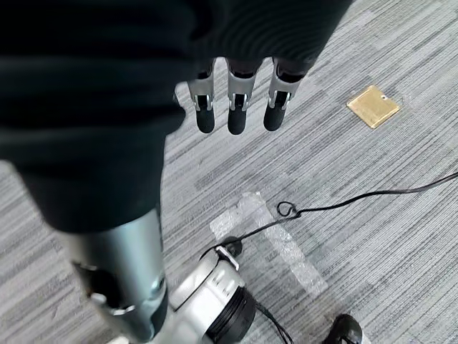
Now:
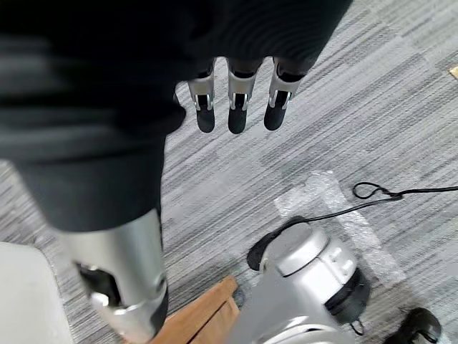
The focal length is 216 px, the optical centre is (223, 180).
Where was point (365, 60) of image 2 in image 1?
hidden
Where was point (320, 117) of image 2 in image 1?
[246, 144]
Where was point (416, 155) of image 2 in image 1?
[326, 176]
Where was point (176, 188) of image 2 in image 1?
hidden
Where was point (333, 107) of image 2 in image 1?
[257, 135]
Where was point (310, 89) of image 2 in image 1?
hidden
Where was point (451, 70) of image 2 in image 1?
[348, 104]
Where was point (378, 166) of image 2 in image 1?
[297, 186]
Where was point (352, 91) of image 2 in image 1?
hidden
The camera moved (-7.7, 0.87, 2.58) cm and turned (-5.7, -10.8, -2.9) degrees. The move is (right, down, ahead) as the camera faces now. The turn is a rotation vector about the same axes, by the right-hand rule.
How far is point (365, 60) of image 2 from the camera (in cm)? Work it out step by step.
Match in image 1: hidden, so can't triangulate
Estimated depth ~ 67.0 cm
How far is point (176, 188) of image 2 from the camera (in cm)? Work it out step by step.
Match in image 1: hidden, so can't triangulate
Estimated depth ~ 74.8 cm
